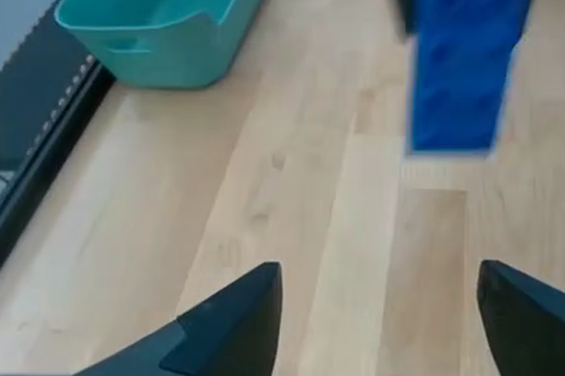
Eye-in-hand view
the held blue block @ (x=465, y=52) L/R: right
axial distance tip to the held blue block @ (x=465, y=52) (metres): 0.053
